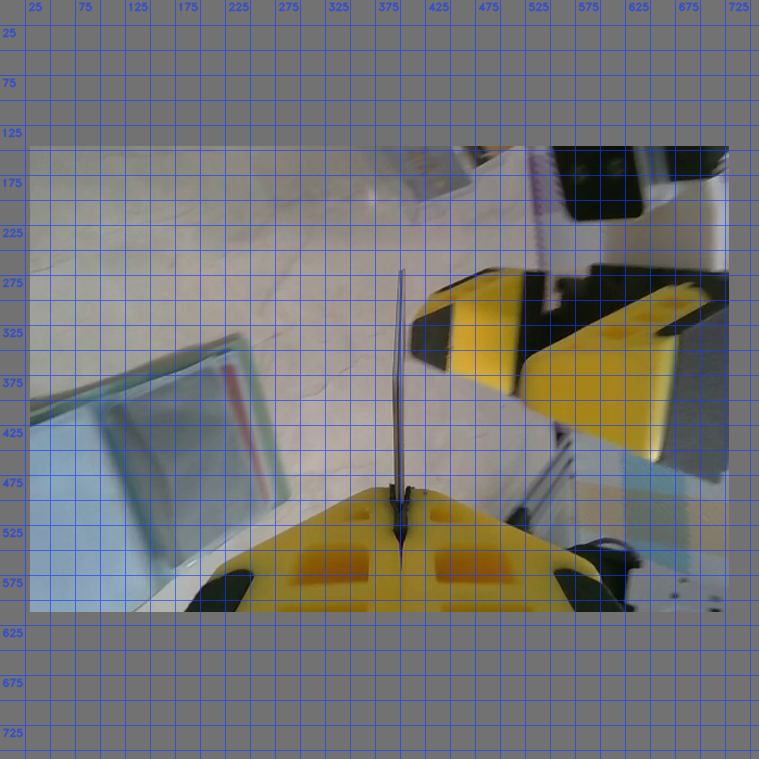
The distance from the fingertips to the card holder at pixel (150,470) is 176 millimetres.
